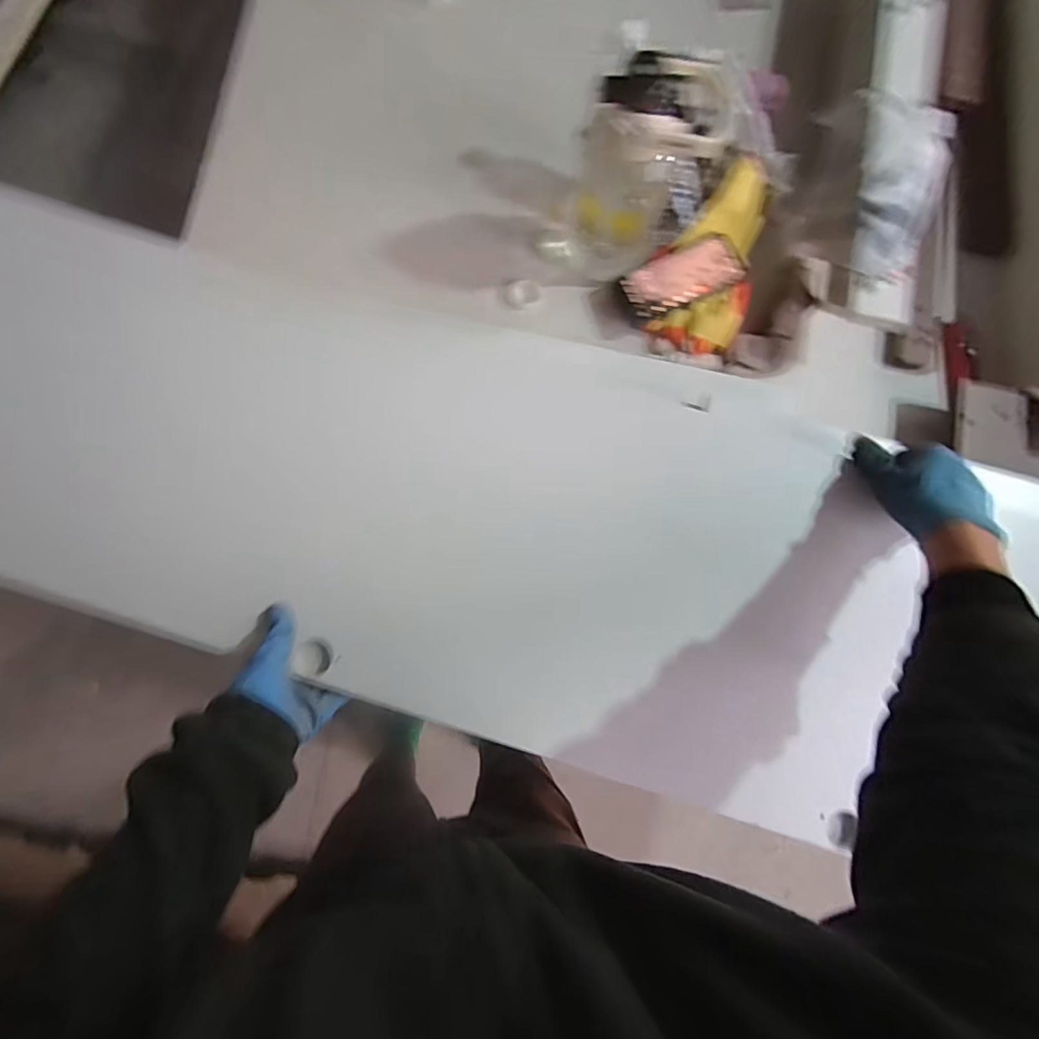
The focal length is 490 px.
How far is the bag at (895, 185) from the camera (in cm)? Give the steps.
Opposite edges: (895, 96), (881, 281)
Real size: about 22.3 cm
Size in the image = sqrt((895 - 881)^2 + (281 - 96)^2) = 186 px
Distance = focal length * real size / size in the image = 490 * 22.3 / 186 = 58.7 cm
